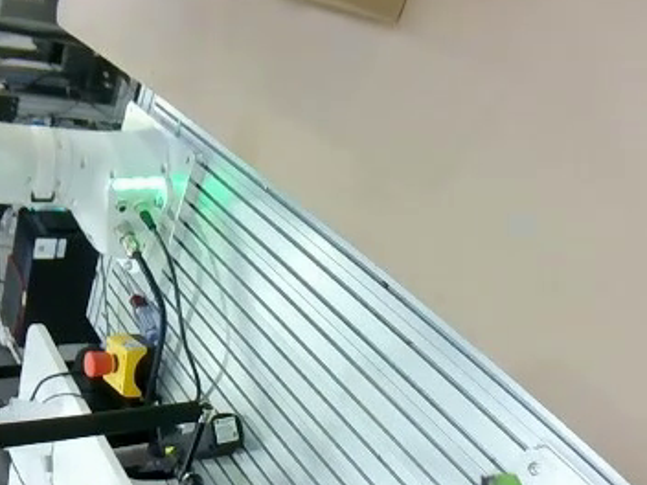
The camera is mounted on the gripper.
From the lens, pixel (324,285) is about 69.4 centimetres away.
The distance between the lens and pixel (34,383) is 109.4 centimetres.
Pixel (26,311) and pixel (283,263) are 176.7 centimetres apart.
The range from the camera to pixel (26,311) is 218.3 centimetres.
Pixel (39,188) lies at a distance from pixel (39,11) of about 199.2 centimetres.
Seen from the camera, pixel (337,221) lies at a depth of 48.6 centimetres.
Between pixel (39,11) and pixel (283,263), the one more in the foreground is pixel (283,263).
